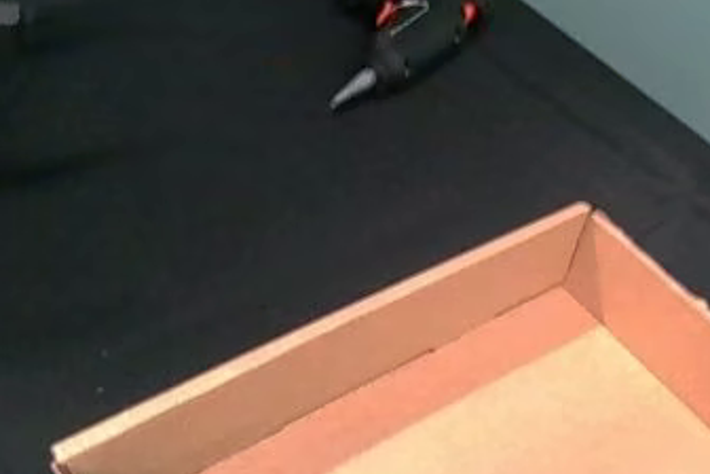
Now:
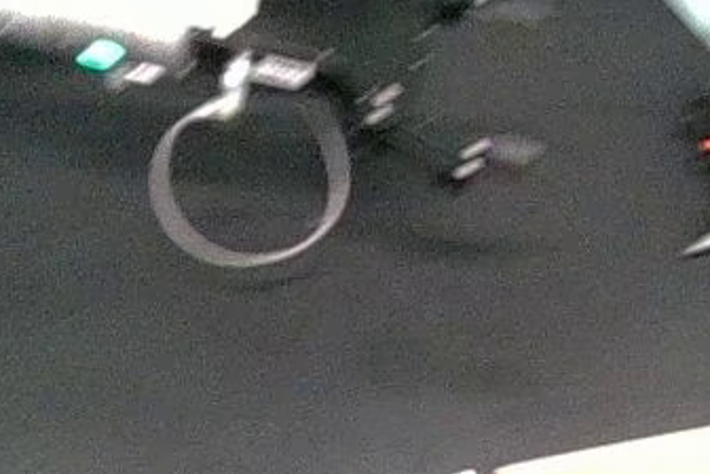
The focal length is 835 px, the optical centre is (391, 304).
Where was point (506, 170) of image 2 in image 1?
out of view
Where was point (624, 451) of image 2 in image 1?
[232, 377]
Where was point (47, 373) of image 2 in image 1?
out of view
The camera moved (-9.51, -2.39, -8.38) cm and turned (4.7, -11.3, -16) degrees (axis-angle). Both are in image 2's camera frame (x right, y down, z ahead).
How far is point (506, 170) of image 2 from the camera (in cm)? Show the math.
In image 1: out of view, so can't triangulate
Depth ≈ 35.2 cm
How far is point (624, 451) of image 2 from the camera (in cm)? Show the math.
In image 1: (232, 377)
Lens distortion: small
Without the rotation = (232, 377) rotated by (-4.7, 11.3, 16) degrees = (373, 420)
Shift in x = 373 - 624 = -251 px
Pixels from centre = 373 - 391 = -18 px
Depth = (focal length × move right - pixels from centre × move ahead) / shift = (835 × (-9.51) - (-18) × (-8.38)) / (-251) = (-7940.85 - 150.84) / (-251) = -8091.69 / (-251) = 32.2 cm
